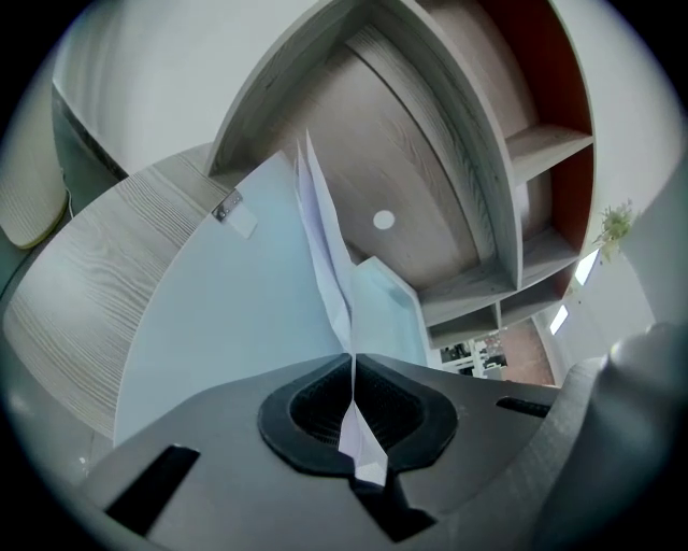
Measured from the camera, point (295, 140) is 24.5 cm away.
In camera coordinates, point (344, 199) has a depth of 33.1 cm.
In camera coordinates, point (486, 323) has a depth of 50.5 cm.
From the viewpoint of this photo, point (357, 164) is 27.3 cm away.
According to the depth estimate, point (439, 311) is 44.9 cm from the camera.
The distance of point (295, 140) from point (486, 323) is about 81.5 cm.
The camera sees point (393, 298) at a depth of 46.2 cm.
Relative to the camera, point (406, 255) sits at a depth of 42.8 cm.
